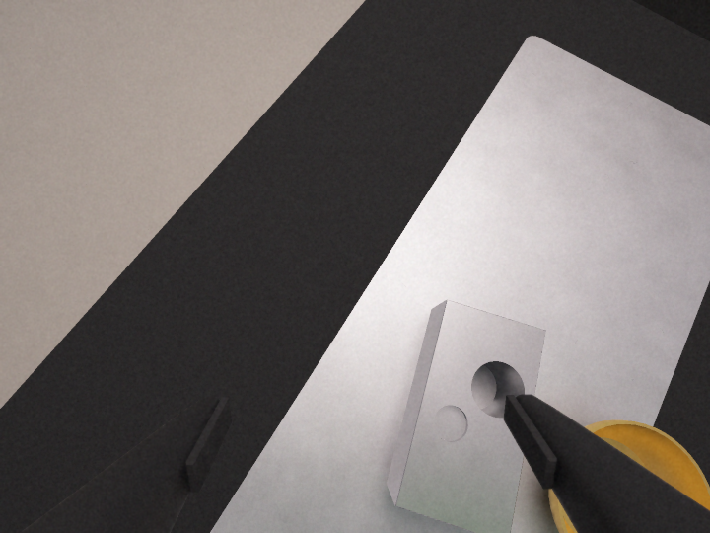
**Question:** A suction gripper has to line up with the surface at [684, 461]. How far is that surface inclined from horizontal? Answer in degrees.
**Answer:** 83

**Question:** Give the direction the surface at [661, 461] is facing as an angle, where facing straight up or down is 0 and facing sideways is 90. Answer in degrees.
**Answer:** 57

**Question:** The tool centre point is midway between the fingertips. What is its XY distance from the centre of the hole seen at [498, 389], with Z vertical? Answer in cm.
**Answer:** 9.7

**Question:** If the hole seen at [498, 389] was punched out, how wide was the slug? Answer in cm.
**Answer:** 3.6

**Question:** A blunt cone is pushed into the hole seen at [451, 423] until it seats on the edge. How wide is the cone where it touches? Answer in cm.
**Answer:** 2.2

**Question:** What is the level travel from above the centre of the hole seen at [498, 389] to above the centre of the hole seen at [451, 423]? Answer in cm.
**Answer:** 3.9

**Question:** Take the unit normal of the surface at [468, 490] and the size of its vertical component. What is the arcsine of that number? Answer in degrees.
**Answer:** 90

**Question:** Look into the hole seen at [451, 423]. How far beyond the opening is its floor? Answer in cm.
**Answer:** 0.4

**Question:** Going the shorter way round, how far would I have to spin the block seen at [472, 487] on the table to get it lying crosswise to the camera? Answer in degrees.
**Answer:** 73

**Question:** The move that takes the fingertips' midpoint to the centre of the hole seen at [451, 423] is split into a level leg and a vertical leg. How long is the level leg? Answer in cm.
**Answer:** 6.8

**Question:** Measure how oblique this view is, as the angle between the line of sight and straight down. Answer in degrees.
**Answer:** 15

